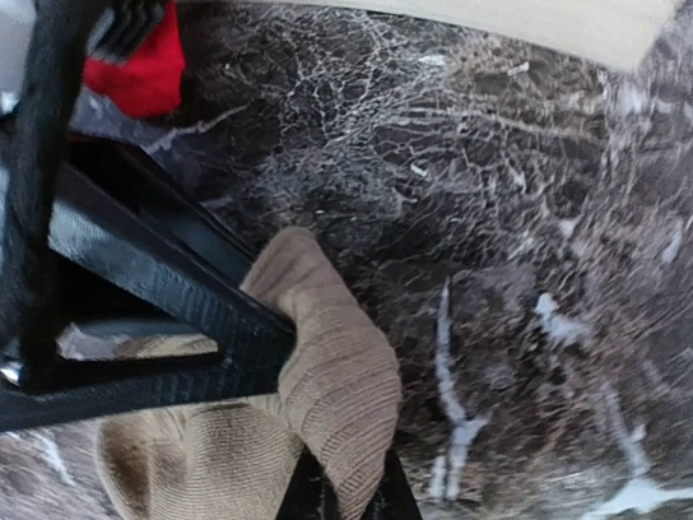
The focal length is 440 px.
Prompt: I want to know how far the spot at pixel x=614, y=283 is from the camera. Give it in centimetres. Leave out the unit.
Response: 11.8

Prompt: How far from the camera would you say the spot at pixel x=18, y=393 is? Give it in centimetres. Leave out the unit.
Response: 7.7

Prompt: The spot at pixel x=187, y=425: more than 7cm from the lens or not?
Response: yep

